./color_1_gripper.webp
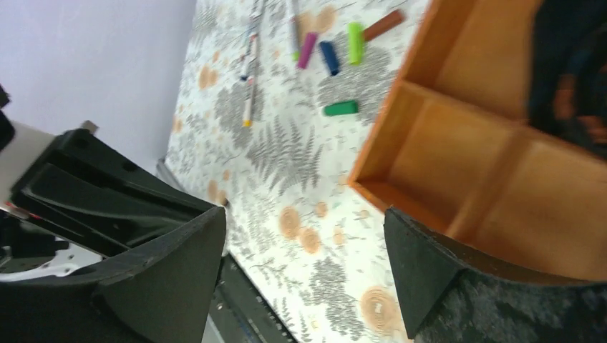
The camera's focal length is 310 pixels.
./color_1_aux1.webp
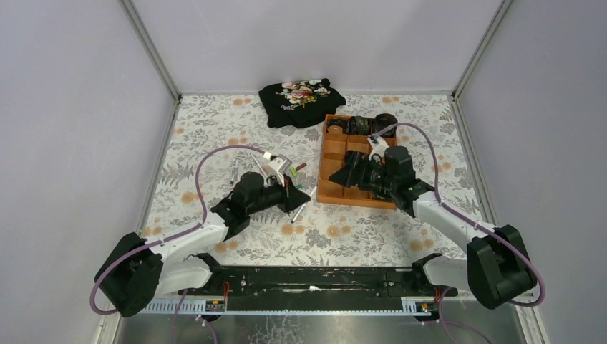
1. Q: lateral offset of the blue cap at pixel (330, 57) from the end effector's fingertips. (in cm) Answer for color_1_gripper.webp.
right by 2.5
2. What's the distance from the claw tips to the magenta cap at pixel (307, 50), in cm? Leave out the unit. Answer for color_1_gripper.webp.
26.6
